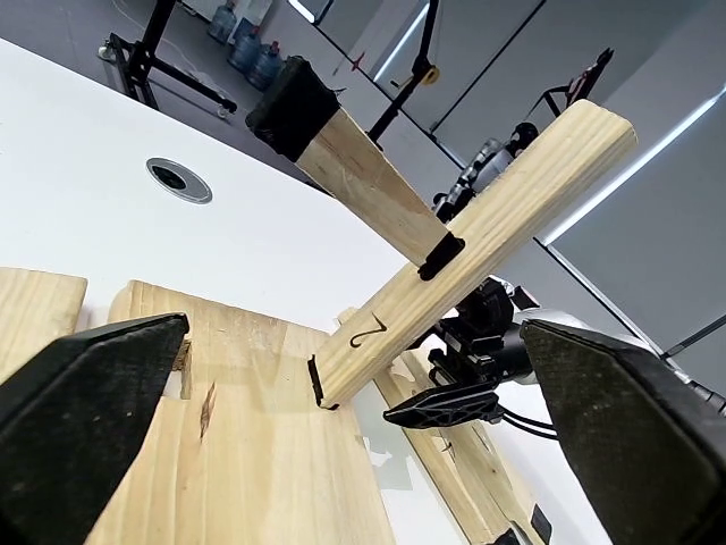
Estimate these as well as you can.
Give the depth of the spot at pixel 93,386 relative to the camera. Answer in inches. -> 2.4 in.
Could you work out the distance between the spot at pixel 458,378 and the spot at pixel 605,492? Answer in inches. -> 7.6 in.
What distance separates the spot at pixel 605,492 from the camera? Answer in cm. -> 6.4 cm.
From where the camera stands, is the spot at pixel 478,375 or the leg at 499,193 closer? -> The leg at 499,193.
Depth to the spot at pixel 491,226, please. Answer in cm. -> 19.2 cm.
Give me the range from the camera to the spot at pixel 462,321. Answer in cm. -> 25.5 cm.
